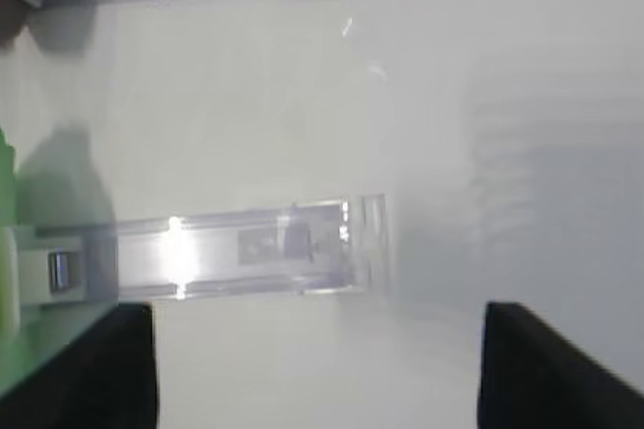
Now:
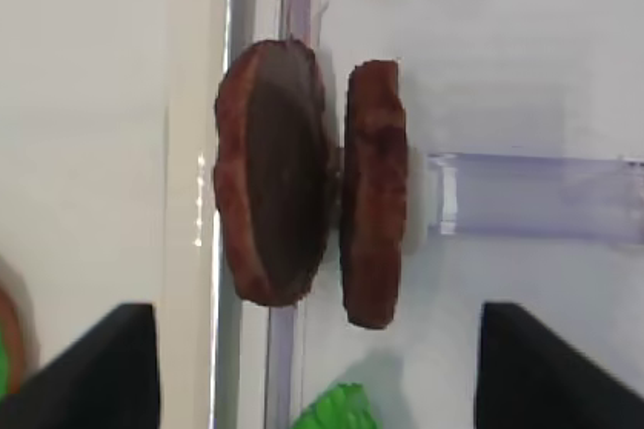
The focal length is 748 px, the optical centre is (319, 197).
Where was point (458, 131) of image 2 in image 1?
out of view
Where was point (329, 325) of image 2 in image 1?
[15, 107]
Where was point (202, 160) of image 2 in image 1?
out of view
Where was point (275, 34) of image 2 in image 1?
out of view
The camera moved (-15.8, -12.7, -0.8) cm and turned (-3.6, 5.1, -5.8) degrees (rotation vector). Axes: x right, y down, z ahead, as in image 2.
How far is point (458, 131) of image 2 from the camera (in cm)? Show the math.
Same point in image 1: out of view, so can't triangulate
Depth by eye ~ 31.2 cm
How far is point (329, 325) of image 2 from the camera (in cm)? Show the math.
Same point in image 1: (15, 107)
Lens distortion: small
Corrected for the turn = (15, 107) rotated by (3.6, -5.1, 5.8) degrees = (-56, 19)
Parallax in x = -56 - 329 = -385 px
Pixels from centre = -56 - 319 = -375 px
Depth = (focal length * move right - pixels from centre * move ahead) / parallax = (748 * (-15.8) - (-375) * (-0.8)) / (-385) = (-11818.4 - 300) / (-385) = -12118.4 / (-385) = 31.5 cm
